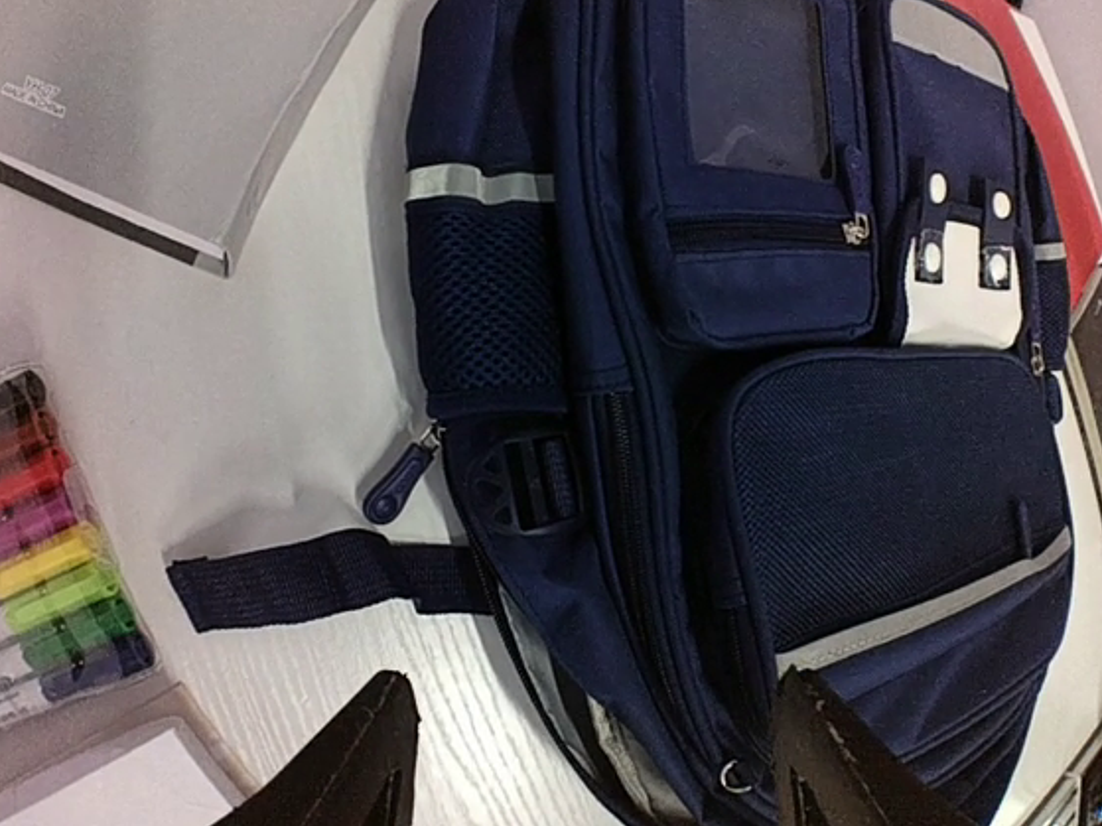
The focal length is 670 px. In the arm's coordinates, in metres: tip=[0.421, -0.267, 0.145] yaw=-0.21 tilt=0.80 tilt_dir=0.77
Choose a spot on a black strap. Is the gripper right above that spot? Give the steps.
Black strap: at (342, 570)
Spot straight below the gripper: (413, 590)
Offset right in the image ≈ -0.024 m
Offset up in the image ≈ 0.007 m
Image right, in the arm's axes = (cos(yaw), sin(yaw)) = (cos(-0.21), sin(-0.21)) = (0.978, -0.208)
Image up, in the arm's axes = (-sin(yaw), cos(yaw)) = (0.208, 0.978)
Move = offset right * image right + offset up * image up = -0.024 * (0.978, -0.208) + 0.007 * (0.208, 0.978) = (-0.022, 0.012) m
Target = tip + move = (0.421, -0.267) + (-0.022, 0.012) = (0.399, -0.255) m
Distance to move = sqrt((-0.022)^2 + 0.012^2) = 0.025 m
Lined up (within 0.02 m)? 0.025 >= 0.02, so no
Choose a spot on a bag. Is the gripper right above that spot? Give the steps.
Bag: at (742, 278)
Spot straight below the gripper: (413, 590)
Offset right in the image ≈ 0.096 m
Offset up in the image ≈ 0.102 m
Image right, in the arm's axes = (cos(yaw), sin(yaw)) = (cos(-0.21), sin(-0.21)) = (0.978, -0.208)
Image up, in the arm's axes = (-sin(yaw), cos(yaw)) = (0.208, 0.978)
Move = offset right * image right + offset up * image up = 0.096 * (0.978, -0.208) + 0.102 * (0.208, 0.978) = (0.115, 0.080) m
Target = tip + move = (0.421, -0.267) + (0.115, 0.080) = (0.536, -0.187) m
Distance to move = sqrt(0.115^2 + 0.080^2) = 0.140 m
Lined up (within 0.02 m)? 0.140 >= 0.02, so no
